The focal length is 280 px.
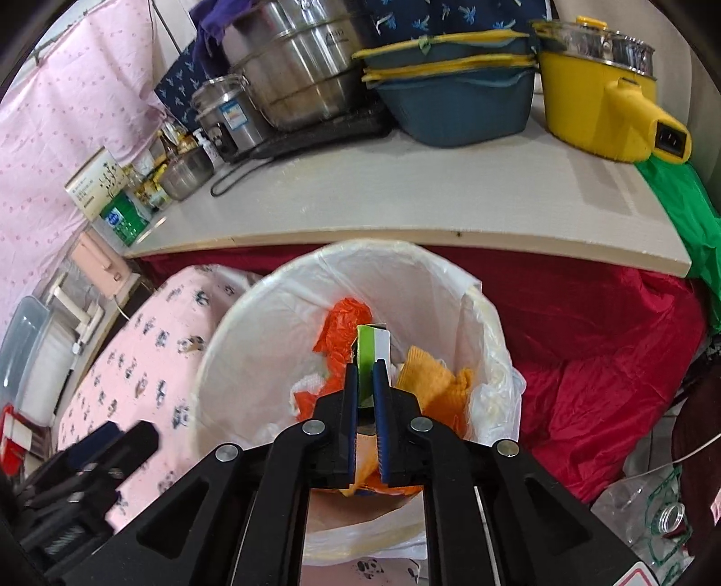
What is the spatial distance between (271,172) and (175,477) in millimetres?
479

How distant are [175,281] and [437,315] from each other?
41.2 centimetres

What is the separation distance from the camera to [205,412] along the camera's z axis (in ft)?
0.655

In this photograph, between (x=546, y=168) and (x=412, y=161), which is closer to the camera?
(x=546, y=168)

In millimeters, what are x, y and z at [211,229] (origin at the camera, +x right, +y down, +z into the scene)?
(-242, -118, 390)

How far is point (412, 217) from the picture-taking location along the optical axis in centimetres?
22.4

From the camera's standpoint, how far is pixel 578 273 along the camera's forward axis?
0.274 metres

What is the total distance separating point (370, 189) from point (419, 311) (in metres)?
0.136

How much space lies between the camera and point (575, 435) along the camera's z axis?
431 millimetres

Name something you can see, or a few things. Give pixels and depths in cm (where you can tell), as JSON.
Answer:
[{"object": "yellow pot", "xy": [595, 108]}, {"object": "counter", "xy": [406, 199], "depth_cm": 24.5}, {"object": "yellow cloth", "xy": [433, 374], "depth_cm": 20.2}]

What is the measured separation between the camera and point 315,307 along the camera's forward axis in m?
0.295

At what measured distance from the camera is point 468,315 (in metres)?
0.177

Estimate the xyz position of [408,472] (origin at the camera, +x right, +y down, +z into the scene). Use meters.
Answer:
(0.013, 0.046, 0.065)

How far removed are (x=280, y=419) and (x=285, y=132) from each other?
1.587ft

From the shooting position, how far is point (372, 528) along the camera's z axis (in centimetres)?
10.7

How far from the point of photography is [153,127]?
813 millimetres

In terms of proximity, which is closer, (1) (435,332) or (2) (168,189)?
(1) (435,332)

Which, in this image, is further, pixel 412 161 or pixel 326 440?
pixel 412 161
